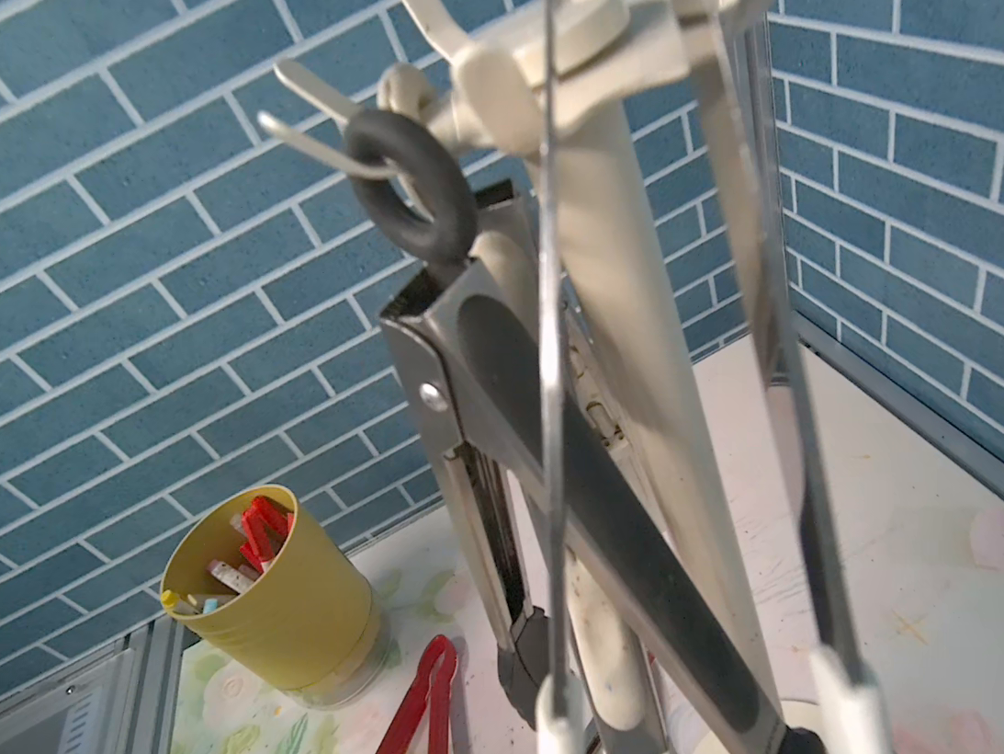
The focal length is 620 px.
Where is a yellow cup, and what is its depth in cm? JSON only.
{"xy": [298, 631], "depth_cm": 47.4}
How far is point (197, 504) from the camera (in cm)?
63.4
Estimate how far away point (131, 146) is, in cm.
45.3
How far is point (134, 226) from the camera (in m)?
0.481
